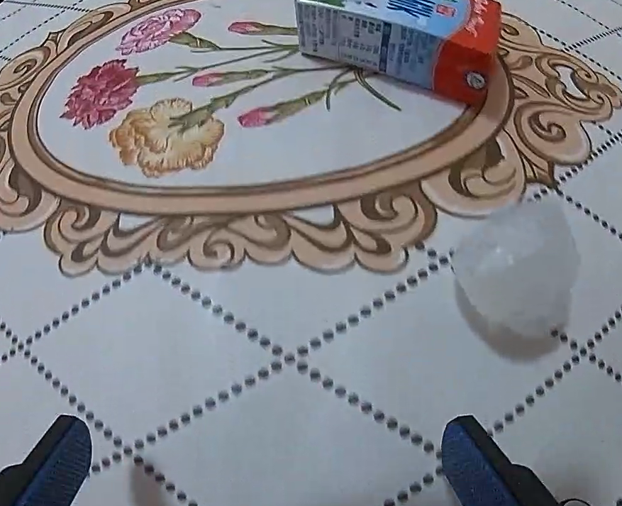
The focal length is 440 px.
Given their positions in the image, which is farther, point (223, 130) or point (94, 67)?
point (94, 67)

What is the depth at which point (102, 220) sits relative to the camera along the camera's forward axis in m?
0.167

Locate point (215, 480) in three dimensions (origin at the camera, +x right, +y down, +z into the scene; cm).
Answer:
(-2.9, 7.1, 12.1)

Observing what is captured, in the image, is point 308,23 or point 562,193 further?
point 308,23

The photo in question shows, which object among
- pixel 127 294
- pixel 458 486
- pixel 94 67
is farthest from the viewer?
pixel 94 67

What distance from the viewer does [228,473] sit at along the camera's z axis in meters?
0.122

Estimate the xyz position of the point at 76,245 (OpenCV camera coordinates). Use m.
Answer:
(-0.097, -0.005, 0.162)

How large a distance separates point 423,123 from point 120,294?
0.145 metres

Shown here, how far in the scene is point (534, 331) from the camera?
13.9 cm

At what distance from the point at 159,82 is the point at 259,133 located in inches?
2.65

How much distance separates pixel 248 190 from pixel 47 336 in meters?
0.099

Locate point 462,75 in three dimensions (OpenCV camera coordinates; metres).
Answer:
(0.068, -0.080, 0.175)

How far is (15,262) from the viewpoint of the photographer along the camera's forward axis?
16.1cm

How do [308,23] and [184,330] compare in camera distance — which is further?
[308,23]

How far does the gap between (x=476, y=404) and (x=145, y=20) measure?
26.4cm

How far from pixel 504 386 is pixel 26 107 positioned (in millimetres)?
271

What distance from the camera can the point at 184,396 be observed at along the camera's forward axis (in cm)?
13.4

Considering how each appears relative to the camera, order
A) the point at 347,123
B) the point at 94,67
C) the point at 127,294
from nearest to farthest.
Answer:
the point at 127,294
the point at 347,123
the point at 94,67

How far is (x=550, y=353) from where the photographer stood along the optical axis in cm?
13.5

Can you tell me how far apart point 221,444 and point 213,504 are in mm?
20

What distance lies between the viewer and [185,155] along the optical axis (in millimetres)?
179

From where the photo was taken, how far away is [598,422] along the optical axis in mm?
123

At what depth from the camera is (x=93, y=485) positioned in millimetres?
119
